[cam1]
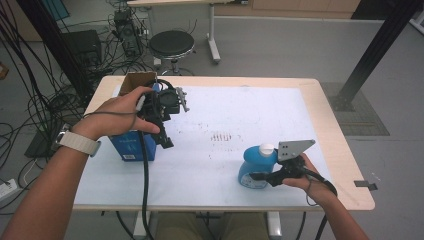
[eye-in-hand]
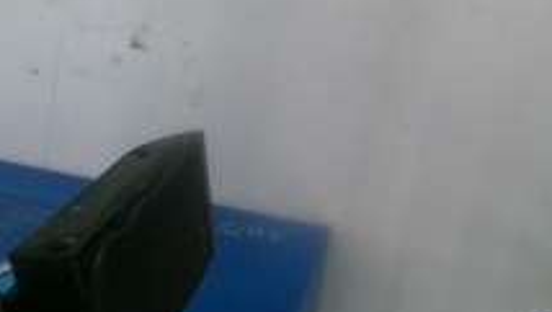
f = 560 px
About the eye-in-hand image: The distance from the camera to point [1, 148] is 33.1 centimeters.
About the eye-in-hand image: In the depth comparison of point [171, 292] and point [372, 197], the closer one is point [171, 292].
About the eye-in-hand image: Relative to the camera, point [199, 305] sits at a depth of 21.5 centimeters.
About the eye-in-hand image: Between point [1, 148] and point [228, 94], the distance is 12.8 centimeters.
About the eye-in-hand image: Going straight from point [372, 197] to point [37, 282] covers 23.5 centimeters.
